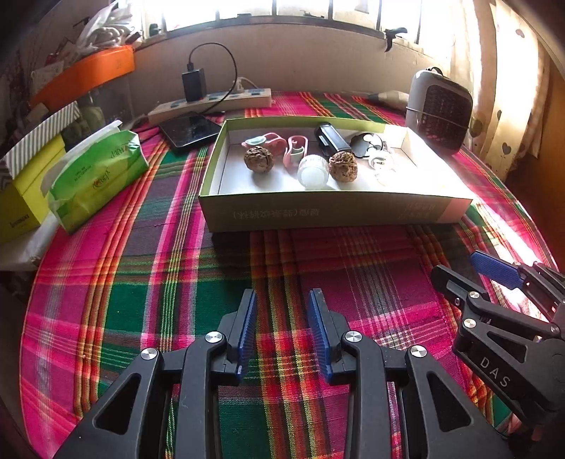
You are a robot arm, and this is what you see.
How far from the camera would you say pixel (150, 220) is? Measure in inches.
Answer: 6.7
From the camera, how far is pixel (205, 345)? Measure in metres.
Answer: 0.072
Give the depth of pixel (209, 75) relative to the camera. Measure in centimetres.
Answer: 40.8
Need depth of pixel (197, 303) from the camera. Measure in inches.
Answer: 4.9
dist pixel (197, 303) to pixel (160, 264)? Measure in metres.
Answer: 0.046
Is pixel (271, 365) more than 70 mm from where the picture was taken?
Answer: yes
